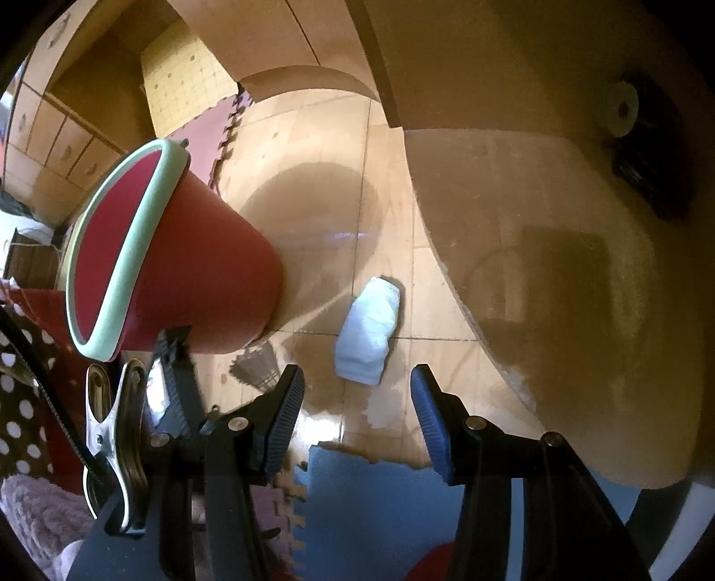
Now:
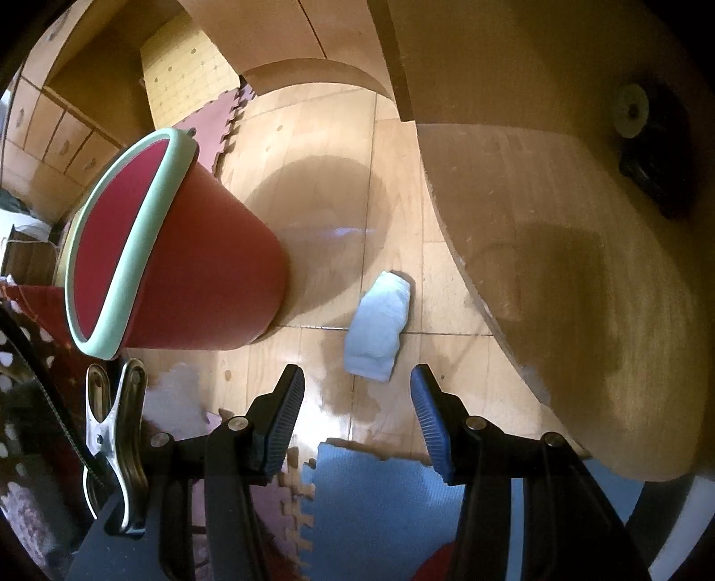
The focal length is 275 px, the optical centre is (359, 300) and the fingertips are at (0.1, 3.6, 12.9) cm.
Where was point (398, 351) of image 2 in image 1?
[387, 356]
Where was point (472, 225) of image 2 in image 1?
[457, 230]
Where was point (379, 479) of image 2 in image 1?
[369, 481]
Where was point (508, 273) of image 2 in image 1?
[493, 277]
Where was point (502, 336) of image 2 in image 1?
[485, 342]
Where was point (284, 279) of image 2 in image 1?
[278, 285]
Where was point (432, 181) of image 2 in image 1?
[417, 187]
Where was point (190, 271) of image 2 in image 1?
[182, 277]
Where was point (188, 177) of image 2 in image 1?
[180, 186]
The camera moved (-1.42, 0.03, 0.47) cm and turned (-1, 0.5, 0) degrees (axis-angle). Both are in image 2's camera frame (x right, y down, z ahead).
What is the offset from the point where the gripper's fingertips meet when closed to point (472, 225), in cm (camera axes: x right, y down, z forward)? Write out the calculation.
Match in image 1: (457, 230)
Lens distortion: too large to triangulate
Depth: about 20.5 cm
Right of the camera: about 9.3 cm
Down from the camera: about -6.2 cm
Offset = (right, down, depth) - fingertips = (9.3, -6.2, 20.5) - (0.1, 3.6, 12.9) = (9.2, -9.8, 7.6) cm
Between the fingers? no
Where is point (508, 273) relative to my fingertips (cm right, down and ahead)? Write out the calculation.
Match in image 1: (493, 277)
Lens distortion: too large to triangulate
Depth: about 19.0 cm
Right of the camera: about 11.6 cm
Down from the camera: about -2.1 cm
Offset = (right, down, depth) - fingertips = (11.6, -2.1, 19.0) - (0.1, 3.6, 12.9) = (11.5, -5.7, 6.1) cm
Between the fingers? no
